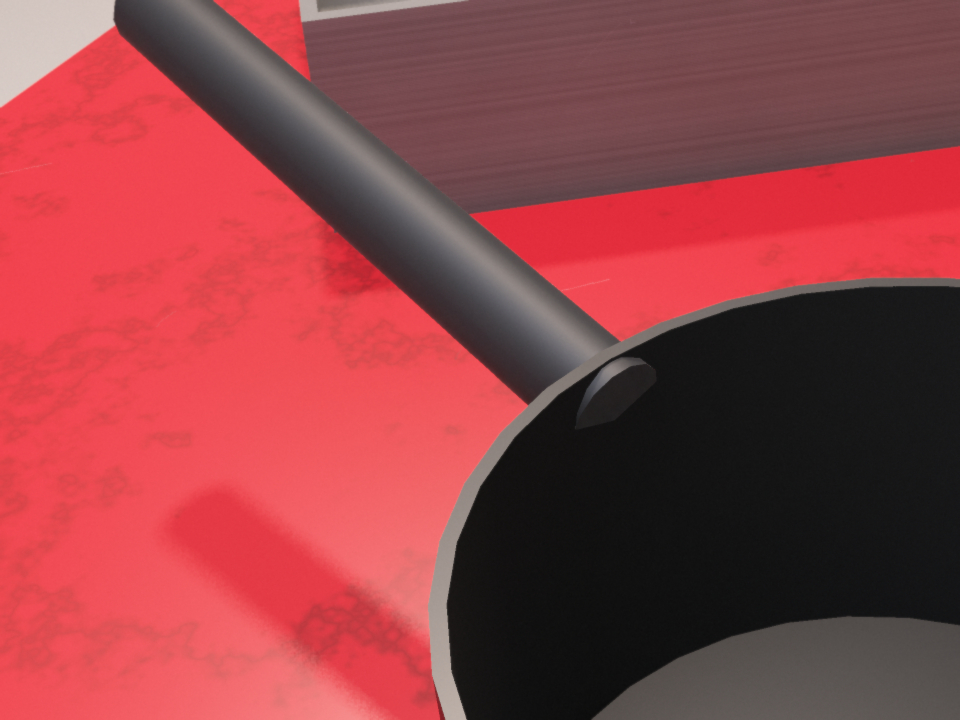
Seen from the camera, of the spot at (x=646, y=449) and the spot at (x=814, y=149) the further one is the spot at (x=814, y=149).
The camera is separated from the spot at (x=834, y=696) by 14.0 inches.
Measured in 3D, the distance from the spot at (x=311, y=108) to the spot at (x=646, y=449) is 4.3 inches.
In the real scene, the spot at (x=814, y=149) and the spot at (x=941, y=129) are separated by 1.7 inches, point to point.
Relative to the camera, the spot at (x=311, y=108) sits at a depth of 14.2 inches.
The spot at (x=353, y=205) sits 13.6 inches from the camera.
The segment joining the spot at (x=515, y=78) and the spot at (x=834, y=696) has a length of 9.1 inches.
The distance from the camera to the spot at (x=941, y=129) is 21.1 inches.
